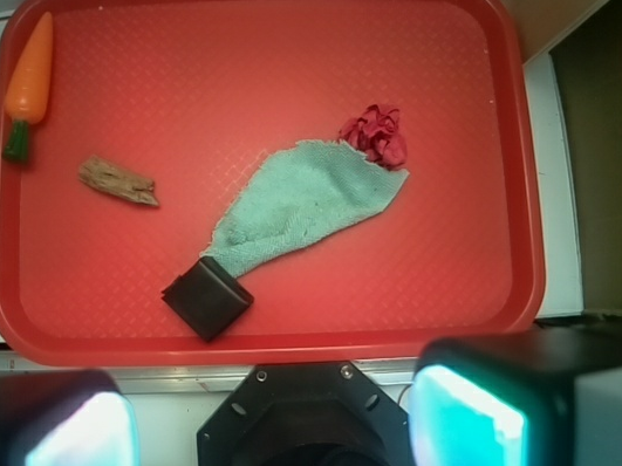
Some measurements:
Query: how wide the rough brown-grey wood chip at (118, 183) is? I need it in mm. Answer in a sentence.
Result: The rough brown-grey wood chip at (118, 183) is roughly 22 mm across.
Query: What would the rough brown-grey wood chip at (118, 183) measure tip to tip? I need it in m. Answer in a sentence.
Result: The longest side of the rough brown-grey wood chip at (118, 183) is approximately 0.058 m.
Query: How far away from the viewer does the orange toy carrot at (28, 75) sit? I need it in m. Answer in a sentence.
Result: The camera is separated from the orange toy carrot at (28, 75) by 0.274 m.
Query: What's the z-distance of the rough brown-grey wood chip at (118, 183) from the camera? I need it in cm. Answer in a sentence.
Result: The rough brown-grey wood chip at (118, 183) sits 27.1 cm from the camera.
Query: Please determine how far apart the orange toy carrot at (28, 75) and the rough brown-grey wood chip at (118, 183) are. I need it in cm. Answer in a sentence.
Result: Measured point to point, the orange toy carrot at (28, 75) and the rough brown-grey wood chip at (118, 183) are 11.1 cm apart.
